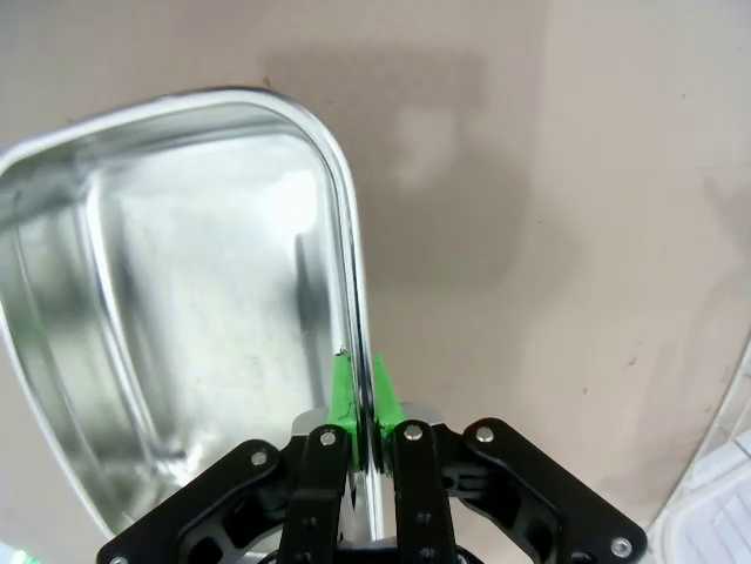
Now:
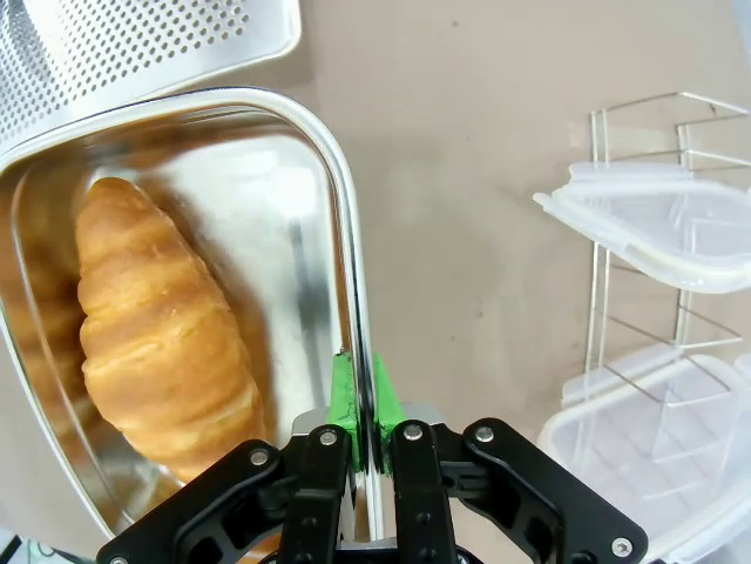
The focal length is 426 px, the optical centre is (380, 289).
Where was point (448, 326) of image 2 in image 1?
[589, 368]
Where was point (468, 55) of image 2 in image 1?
out of view
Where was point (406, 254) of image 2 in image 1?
[561, 243]
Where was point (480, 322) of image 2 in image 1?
[631, 367]
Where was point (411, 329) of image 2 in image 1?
[534, 368]
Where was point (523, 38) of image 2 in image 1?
out of view
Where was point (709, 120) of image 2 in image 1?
out of view
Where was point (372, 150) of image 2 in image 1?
[538, 45]
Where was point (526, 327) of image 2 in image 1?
[679, 379]
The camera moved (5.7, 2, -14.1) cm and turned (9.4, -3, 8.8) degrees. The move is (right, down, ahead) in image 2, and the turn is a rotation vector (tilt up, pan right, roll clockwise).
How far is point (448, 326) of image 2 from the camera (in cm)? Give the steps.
In image 1: (589, 368)
Lens distortion: too large to triangulate
Depth ≈ 29.8 cm
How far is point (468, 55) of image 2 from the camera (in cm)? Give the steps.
In image 1: out of view, so can't triangulate
Depth ≈ 26.9 cm
